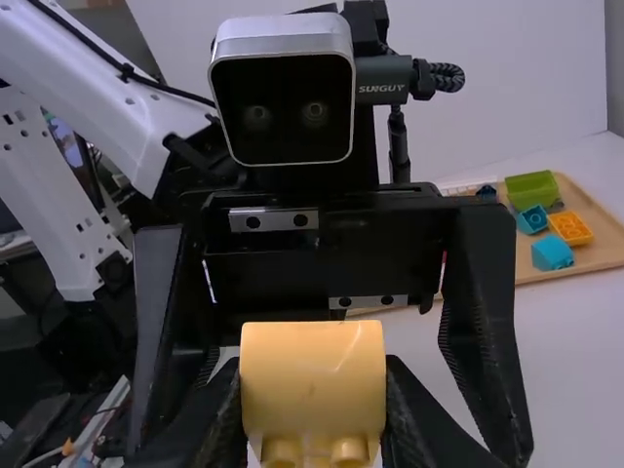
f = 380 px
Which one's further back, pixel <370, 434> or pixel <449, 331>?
Pixel <449, 331>.
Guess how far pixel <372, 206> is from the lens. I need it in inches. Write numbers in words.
Six inches.
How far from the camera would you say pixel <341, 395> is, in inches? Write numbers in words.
Three inches.
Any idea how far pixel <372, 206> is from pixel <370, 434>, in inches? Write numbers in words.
Three inches.
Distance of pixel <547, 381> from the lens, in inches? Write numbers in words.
Thirteen inches.
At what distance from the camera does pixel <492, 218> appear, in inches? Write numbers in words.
Five inches.
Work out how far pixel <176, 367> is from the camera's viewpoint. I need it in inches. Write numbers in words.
Five inches.
